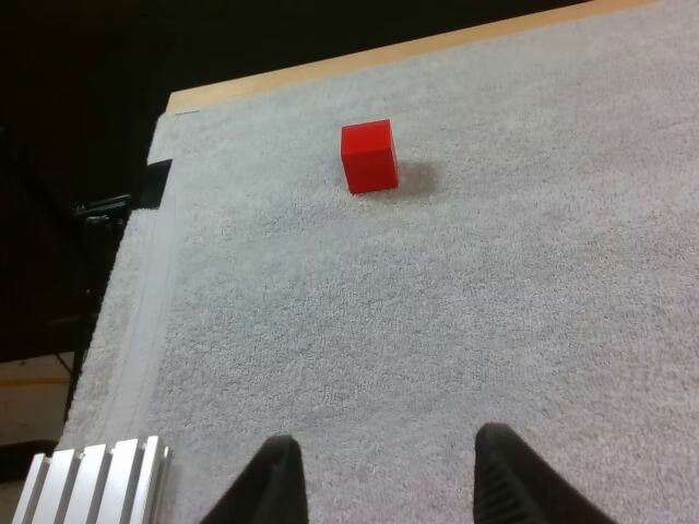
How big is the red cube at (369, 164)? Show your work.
True size ≈ 5.2 cm
Edges: (363, 124), (373, 190)
Size in pixels = sqrt((373 - 363)^2 + (190 - 124)^2) = 67 px
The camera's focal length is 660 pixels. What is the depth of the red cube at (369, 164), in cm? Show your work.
Distance from the camera = focal length * true size / size in pixels = 660 * 5.2 / 67 = 51.2 cm
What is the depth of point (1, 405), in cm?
145.4
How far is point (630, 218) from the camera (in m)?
0.442
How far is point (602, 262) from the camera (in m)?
0.420
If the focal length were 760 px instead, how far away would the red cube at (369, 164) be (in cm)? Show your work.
Distance from the camera = focal length * true size / size in pixels = 760 * 5.2 / 67 = 59.0 cm
